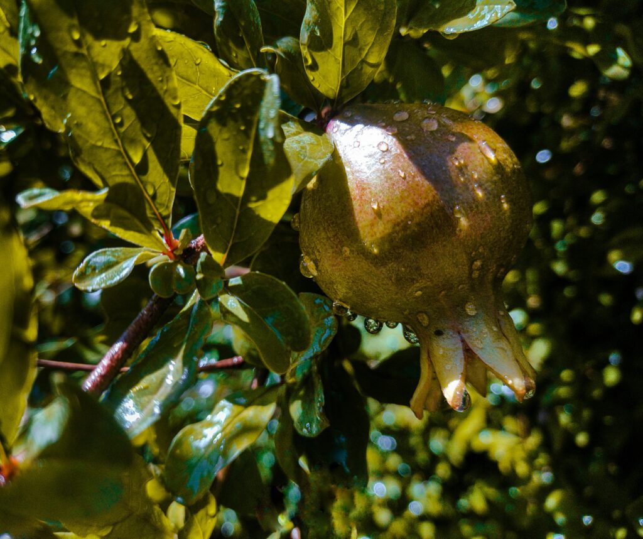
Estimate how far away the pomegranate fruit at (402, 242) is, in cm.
21.8
